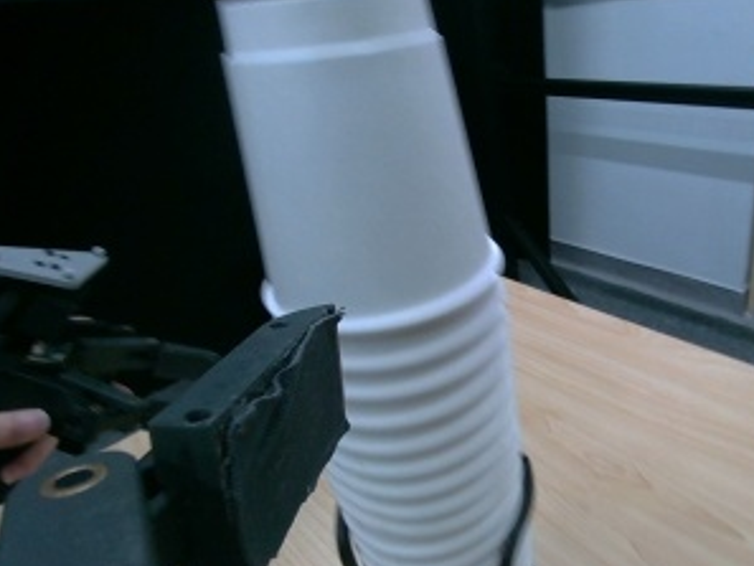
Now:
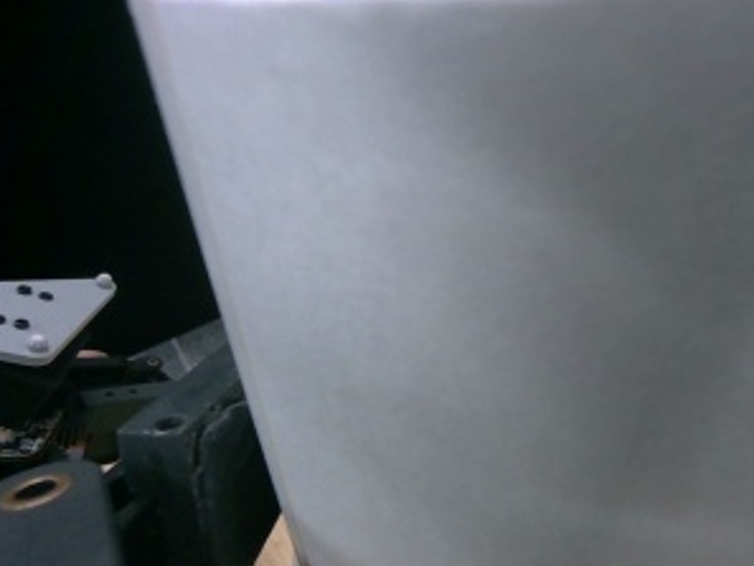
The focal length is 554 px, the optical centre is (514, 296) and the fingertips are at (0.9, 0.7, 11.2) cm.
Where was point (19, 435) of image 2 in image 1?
[50, 349]
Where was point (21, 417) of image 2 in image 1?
[52, 334]
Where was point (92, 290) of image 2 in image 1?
[91, 257]
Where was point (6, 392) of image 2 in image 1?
[45, 312]
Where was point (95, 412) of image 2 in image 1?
[91, 350]
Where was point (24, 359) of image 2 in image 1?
[60, 282]
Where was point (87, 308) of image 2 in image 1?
[90, 266]
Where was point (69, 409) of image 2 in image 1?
[76, 345]
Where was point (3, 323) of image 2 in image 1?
[44, 266]
